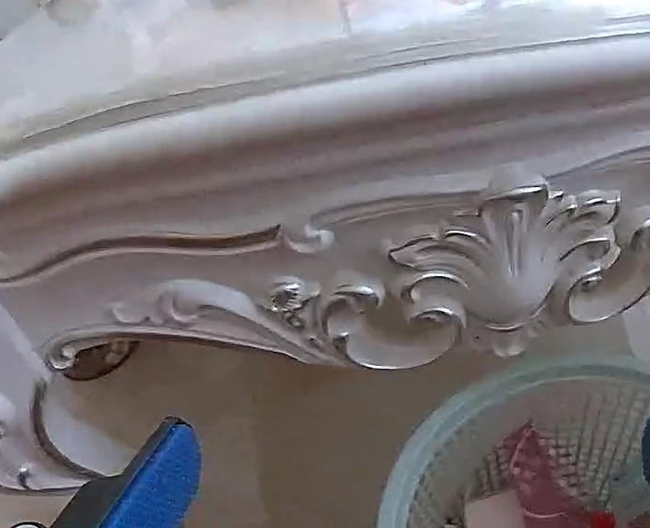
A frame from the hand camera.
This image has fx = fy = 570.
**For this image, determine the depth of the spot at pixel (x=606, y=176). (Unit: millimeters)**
Approximately 254 mm.

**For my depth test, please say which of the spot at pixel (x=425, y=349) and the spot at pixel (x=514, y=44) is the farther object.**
The spot at pixel (x=425, y=349).

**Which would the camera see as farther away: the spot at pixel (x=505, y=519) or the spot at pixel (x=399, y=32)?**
The spot at pixel (x=505, y=519).

